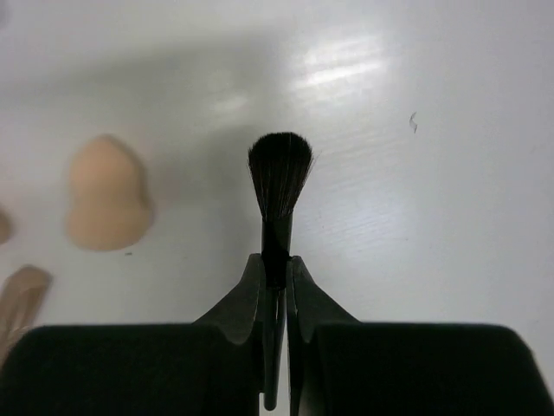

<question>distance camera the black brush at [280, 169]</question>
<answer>0.124 m</answer>
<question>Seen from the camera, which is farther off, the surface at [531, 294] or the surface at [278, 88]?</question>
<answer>The surface at [531, 294]</answer>
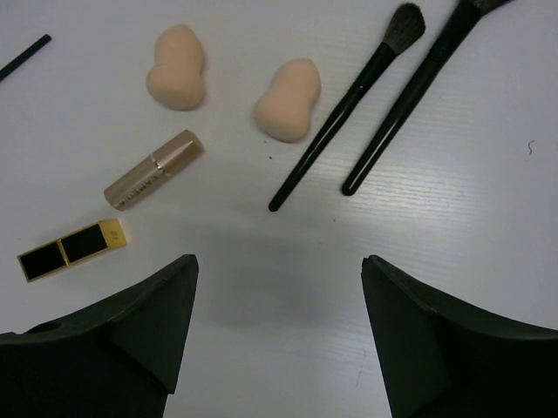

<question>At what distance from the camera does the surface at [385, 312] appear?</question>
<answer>0.117 m</answer>
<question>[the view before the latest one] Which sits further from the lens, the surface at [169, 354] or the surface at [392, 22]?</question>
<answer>The surface at [392, 22]</answer>
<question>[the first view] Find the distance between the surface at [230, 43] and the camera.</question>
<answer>0.159 m</answer>
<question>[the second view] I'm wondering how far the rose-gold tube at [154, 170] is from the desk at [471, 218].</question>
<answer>0.230 m</answer>
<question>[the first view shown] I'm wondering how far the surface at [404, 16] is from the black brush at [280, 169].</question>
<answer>0.103 m</answer>
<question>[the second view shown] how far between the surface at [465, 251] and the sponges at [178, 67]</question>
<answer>0.238 m</answer>
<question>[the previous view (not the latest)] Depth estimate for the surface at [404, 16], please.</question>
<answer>0.160 m</answer>
